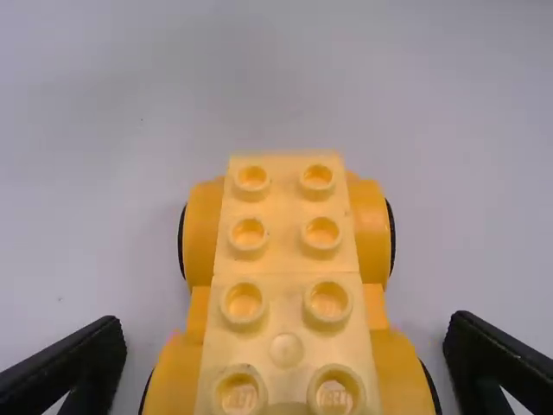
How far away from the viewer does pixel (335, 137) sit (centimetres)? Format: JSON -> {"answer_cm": 15.9}
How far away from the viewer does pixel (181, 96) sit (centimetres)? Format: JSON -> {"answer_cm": 18.1}
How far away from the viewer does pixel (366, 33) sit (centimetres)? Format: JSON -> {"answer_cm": 22.2}
